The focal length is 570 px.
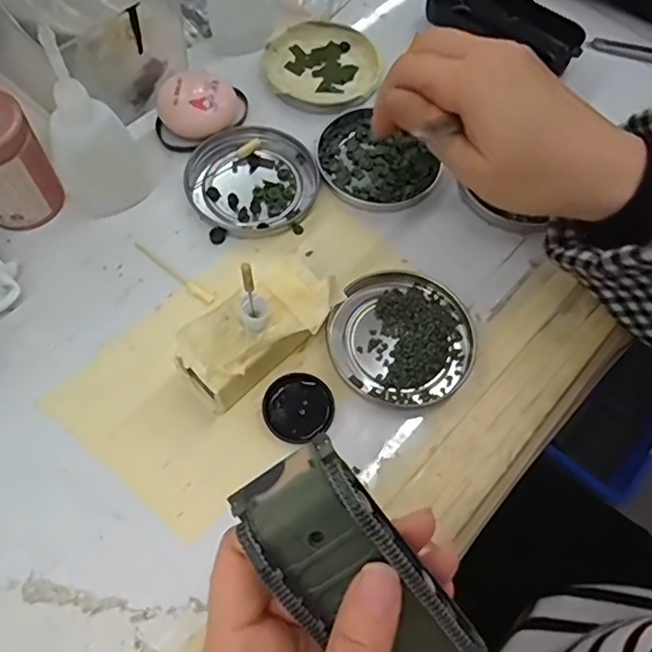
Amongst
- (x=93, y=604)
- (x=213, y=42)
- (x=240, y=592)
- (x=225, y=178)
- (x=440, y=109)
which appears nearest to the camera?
(x=240, y=592)

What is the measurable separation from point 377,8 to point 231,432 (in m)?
0.34

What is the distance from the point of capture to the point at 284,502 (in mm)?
194

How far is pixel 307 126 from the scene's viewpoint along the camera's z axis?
0.38m

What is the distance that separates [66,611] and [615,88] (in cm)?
49.3

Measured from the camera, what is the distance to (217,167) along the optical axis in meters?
0.36

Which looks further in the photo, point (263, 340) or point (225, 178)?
point (225, 178)

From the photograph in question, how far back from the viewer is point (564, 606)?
38.1 centimetres

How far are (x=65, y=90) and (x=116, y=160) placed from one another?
0.146 ft

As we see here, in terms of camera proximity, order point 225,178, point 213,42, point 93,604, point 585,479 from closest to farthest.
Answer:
point 93,604 < point 225,178 < point 213,42 < point 585,479

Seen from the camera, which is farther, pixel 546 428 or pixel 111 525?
pixel 546 428

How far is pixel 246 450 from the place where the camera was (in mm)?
283

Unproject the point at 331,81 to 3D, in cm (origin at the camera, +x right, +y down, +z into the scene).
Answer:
(0.4, -17.0, 39.9)

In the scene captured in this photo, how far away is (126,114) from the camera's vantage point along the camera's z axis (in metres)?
0.37

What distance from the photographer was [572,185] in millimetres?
268

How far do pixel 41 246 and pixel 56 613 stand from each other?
192 mm

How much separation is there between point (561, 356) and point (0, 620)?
30.3 cm

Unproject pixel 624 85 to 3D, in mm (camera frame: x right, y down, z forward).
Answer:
(227, -183, 437)

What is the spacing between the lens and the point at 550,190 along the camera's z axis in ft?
0.89

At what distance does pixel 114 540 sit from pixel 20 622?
0.157 ft

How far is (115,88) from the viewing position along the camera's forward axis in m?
0.36

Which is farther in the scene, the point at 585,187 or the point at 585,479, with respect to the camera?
the point at 585,479

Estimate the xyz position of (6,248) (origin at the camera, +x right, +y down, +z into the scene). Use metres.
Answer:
(-0.181, -0.044, 0.326)
